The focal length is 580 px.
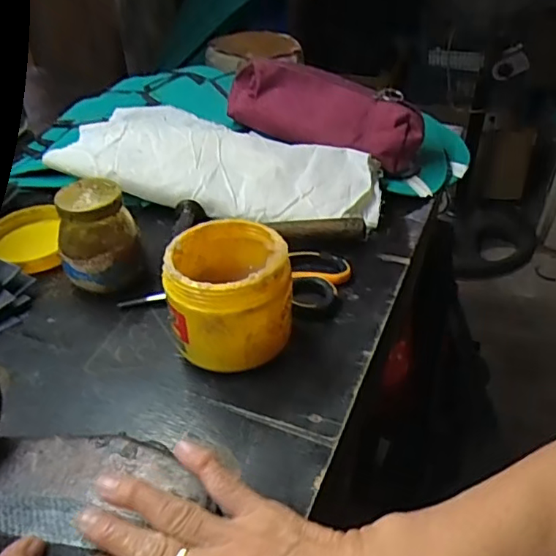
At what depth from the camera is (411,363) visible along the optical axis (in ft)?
2.823

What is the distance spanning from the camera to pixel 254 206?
1.943ft

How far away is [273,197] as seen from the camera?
0.593 meters

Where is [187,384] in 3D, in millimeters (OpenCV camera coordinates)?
(-68, 80, 433)

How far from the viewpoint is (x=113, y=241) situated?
0.496 m

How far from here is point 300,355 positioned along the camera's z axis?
452 mm

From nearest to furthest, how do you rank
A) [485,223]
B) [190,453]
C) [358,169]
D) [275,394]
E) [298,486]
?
[190,453] → [298,486] → [275,394] → [358,169] → [485,223]

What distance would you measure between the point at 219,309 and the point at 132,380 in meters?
0.102

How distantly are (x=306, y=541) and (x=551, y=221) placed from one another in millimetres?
1680

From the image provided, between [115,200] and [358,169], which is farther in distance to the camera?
[358,169]

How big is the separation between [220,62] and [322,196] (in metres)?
1.224

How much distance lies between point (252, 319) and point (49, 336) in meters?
0.190

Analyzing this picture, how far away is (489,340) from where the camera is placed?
1.481m

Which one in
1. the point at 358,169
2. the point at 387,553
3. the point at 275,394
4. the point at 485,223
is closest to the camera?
the point at 387,553

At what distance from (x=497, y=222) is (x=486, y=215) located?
0.155ft

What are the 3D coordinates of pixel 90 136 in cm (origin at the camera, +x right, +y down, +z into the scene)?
(-21.8, -16.5, 66.9)

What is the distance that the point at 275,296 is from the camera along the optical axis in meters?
0.409

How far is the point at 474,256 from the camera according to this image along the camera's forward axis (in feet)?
5.594

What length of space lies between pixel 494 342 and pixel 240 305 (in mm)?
1234

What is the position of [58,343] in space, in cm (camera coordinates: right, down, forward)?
(-18.2, 5.4, 47.5)

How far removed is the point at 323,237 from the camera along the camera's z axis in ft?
1.834

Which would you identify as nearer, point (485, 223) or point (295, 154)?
point (295, 154)

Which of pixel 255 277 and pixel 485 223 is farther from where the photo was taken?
pixel 485 223
